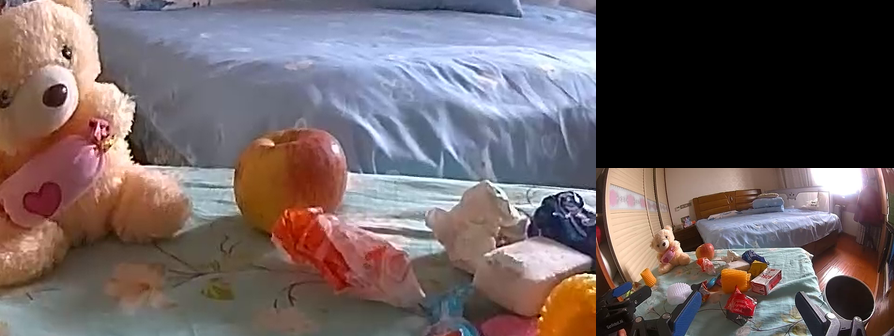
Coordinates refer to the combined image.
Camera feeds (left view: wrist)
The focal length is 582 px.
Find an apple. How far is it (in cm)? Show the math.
Position in the image: (290, 175)
Endpoints: (234, 197), (344, 156)
Apparent size = √((344 − 234)² + (197 − 156)²) = 117 px
Physical size ≈ 9.5 cm
Depth = focal length × physical size / apparent size = 582 × 9.5 / 117 = 47.3 cm
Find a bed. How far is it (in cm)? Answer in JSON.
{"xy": [451, 76], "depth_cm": 77.0}
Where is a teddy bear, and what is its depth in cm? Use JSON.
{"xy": [46, 132], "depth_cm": 36.8}
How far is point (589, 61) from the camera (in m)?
0.96
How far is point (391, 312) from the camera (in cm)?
38.5
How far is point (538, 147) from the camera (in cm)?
79.0
